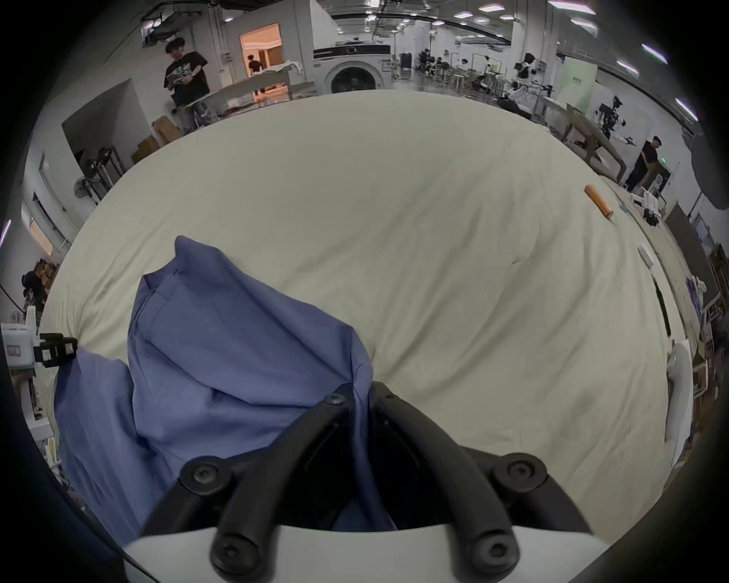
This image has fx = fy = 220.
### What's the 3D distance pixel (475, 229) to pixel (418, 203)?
about 5.6 cm

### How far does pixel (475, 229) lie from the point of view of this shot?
about 16.4 cm

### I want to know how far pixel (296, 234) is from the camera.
about 17.0 cm

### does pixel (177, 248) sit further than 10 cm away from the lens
yes

